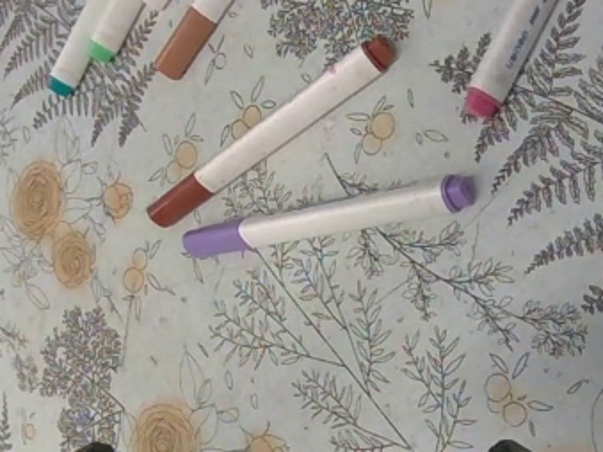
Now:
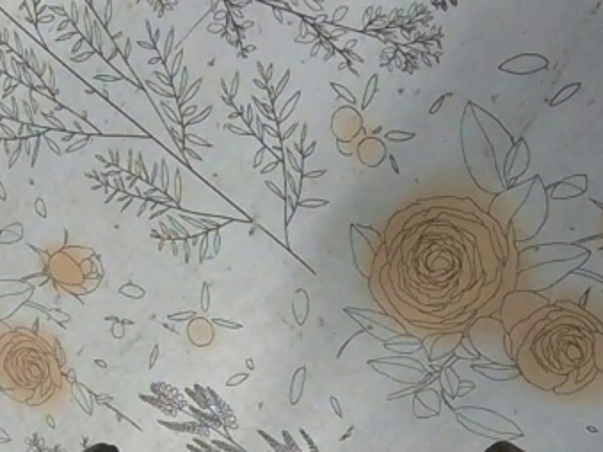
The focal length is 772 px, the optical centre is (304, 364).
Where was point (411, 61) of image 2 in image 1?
[558, 348]
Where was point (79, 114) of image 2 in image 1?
[296, 338]
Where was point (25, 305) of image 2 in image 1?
out of view
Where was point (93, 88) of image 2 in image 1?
[310, 321]
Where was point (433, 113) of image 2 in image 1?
[570, 393]
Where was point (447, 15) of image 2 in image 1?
[593, 317]
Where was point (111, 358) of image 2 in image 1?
out of view
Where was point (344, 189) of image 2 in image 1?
[487, 439]
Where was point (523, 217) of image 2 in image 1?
out of view
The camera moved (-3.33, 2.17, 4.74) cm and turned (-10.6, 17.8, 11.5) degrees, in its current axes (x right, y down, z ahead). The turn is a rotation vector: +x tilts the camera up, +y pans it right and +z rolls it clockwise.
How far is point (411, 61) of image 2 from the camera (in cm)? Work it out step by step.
Match in image 1: (558, 348)
Lens distortion: small
With the camera's turn undone = (558, 348) rotated by (10.6, -17.8, -11.5) degrees = (291, 181)
Shift in x = 291 - 411 = -120 px
Pixels from centre = 291 - 304 = -13 px
Depth = (focal length * move right - pixels from centre * move ahead) / shift = (772 * (-3.33) - (-13) * 4.74) / (-120) = (-2570.76 - (-61.62)) / (-120) = -2509.14 / (-120) = 20.9 cm
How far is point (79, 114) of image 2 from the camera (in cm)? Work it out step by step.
Match in image 1: (296, 338)
Lens distortion: small
With the camera's turn undone = (296, 338) rotated by (10.6, -17.8, -11.5) degrees = (24, 215)
Shift in y = 215 - 114 = 101 px
Pixels from centre = 215 - 364 = -149 px
Depth = (focal length * move down - pixels from centre * move ahead) / shift = (772 * 2.17 - (-149) * 4.74) / 101 = (1675.24 - (-706.26)) / 101 = 2381.5 / 101 = 23.6 cm
